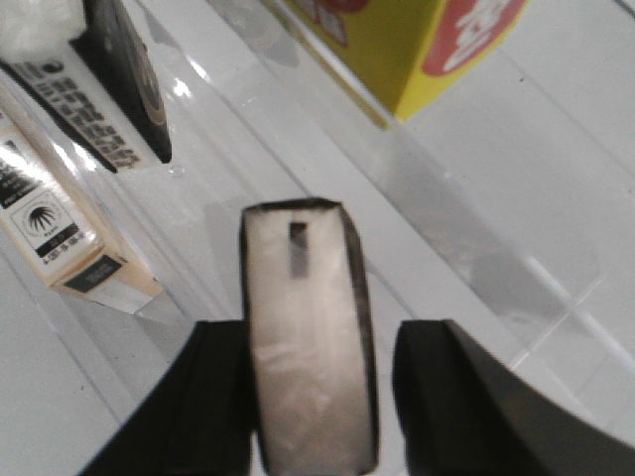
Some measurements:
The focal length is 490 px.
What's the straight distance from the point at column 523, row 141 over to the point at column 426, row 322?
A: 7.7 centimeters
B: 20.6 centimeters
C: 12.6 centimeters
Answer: B
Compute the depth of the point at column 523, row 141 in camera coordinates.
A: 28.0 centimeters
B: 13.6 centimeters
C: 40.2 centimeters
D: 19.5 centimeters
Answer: A
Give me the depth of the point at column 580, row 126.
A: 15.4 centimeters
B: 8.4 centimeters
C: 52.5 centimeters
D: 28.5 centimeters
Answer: D
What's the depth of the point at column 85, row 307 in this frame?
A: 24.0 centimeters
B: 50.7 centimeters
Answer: A
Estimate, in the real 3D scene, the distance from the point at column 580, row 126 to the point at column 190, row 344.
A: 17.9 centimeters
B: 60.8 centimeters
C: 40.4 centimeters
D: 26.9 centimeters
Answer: D
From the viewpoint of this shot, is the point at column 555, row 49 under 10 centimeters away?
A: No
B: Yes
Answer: A
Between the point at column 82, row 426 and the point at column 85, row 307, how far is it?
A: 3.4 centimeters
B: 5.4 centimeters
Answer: B
